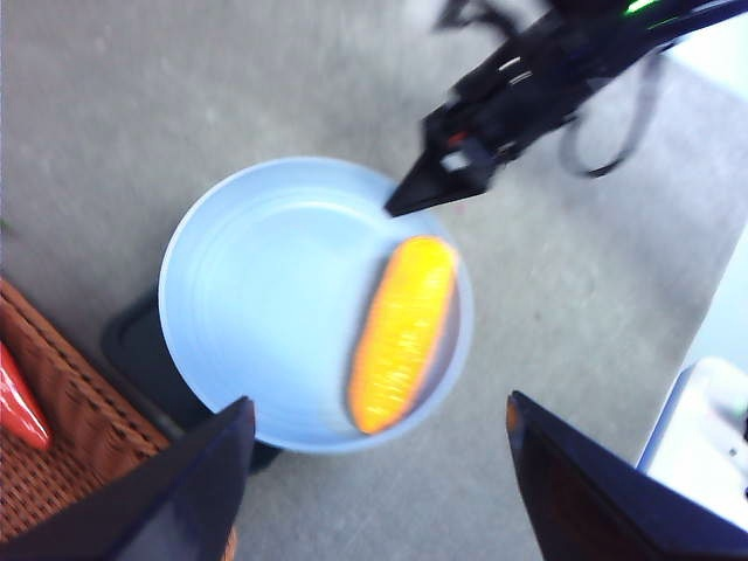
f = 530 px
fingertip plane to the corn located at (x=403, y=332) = 23.0cm
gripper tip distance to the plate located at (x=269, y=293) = 28.5cm
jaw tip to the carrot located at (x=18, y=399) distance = 32.7cm
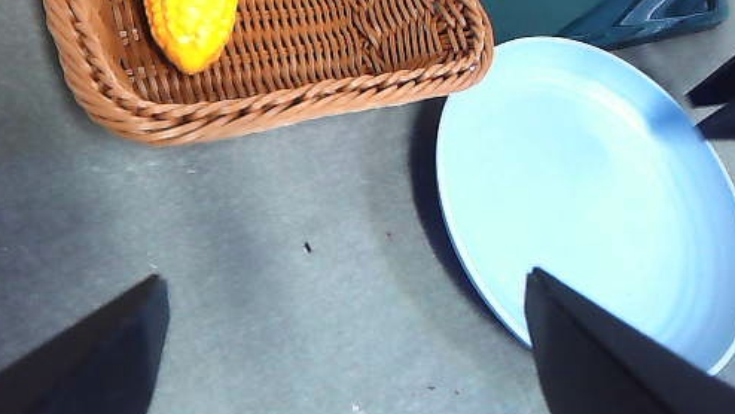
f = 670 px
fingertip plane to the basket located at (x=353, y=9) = 27.3cm
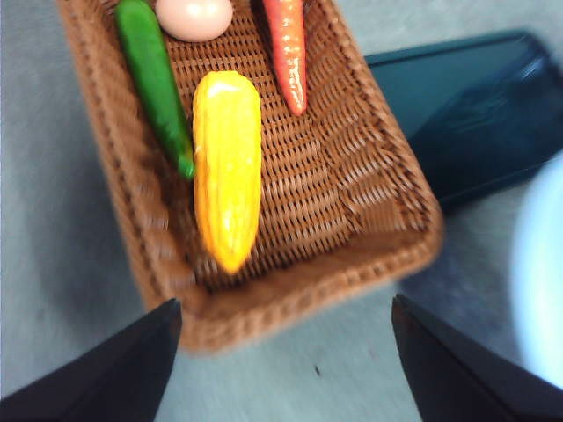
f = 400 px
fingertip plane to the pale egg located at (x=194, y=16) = 23.9cm
